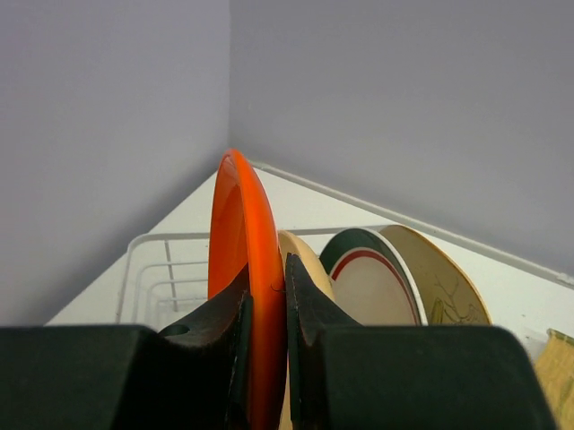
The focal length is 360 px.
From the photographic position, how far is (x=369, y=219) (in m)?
0.60

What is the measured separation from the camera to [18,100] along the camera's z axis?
0.31 metres

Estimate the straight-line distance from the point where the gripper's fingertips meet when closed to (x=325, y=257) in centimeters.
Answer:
22.6

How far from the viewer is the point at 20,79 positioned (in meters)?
0.30

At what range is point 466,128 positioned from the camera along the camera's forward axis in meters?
0.49

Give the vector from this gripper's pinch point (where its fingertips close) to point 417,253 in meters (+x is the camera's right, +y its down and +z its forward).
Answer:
(0.112, 0.010, 0.145)

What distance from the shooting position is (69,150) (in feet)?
1.23

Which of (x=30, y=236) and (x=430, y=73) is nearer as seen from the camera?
(x=30, y=236)

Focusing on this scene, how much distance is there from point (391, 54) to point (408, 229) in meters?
0.29

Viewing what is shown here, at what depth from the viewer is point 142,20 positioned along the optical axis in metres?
0.40

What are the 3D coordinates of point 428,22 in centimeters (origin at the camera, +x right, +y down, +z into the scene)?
(17.3, -24.2, 43.4)

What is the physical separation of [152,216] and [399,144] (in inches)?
15.73

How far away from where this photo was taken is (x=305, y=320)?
80 millimetres

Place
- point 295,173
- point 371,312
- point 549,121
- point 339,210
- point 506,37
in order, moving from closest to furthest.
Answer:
1. point 371,312
2. point 506,37
3. point 549,121
4. point 339,210
5. point 295,173

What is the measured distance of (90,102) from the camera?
375mm

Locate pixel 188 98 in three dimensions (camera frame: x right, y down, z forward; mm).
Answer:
(-149, -177, 527)

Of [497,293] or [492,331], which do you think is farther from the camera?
[497,293]

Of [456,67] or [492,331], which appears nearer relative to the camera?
[492,331]

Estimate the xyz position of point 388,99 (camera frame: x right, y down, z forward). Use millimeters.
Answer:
(146, -172, 515)

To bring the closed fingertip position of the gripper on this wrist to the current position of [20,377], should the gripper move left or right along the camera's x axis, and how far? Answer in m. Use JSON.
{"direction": "left", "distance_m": 0.019}

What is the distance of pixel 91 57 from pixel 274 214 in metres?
0.32

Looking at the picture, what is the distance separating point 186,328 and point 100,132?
1.307 feet

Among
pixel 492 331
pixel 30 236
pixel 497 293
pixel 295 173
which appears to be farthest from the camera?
pixel 295 173

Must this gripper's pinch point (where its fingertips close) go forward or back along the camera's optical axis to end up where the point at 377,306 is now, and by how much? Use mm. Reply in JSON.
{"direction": "forward", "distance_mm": 148}

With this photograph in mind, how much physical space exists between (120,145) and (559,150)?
566 millimetres

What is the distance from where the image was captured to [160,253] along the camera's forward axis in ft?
1.60

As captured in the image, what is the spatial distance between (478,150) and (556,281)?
0.25 metres
